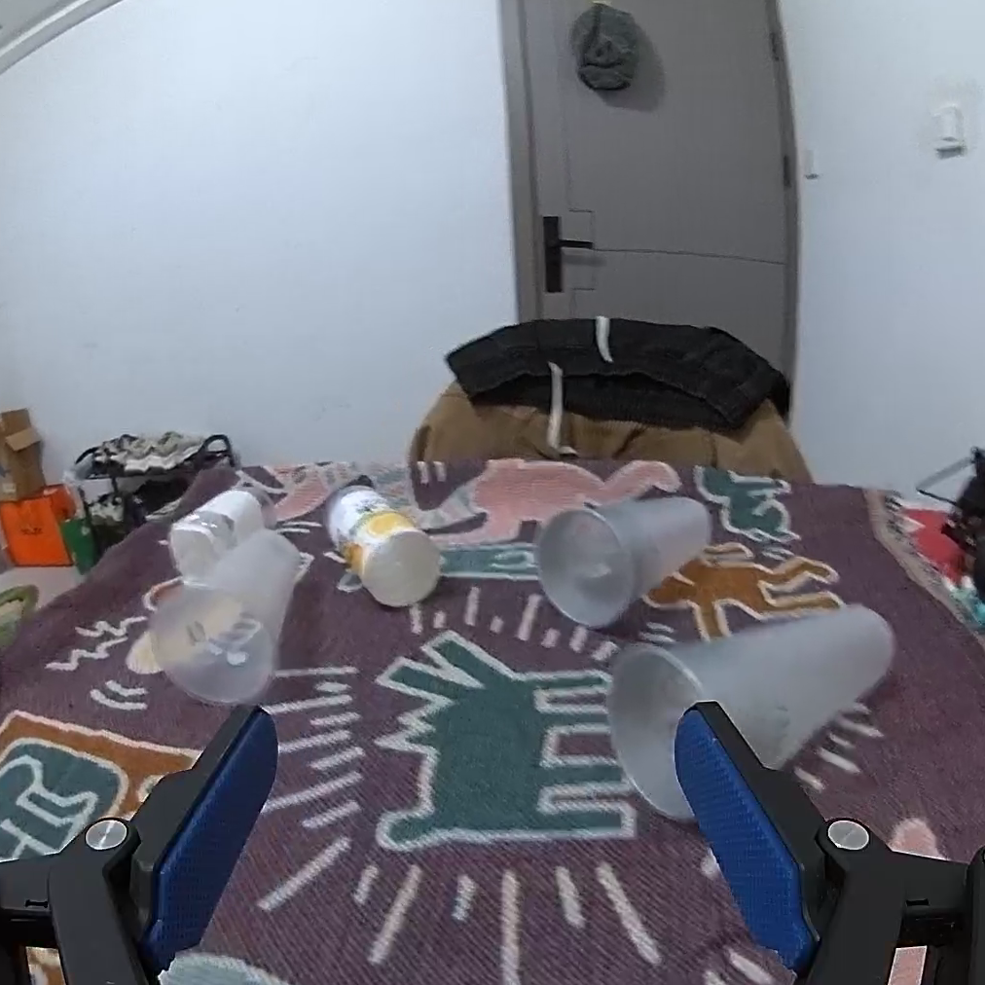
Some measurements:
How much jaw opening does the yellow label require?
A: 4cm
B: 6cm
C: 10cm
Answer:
B
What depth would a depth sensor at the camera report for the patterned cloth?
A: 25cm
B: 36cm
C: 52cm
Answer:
A
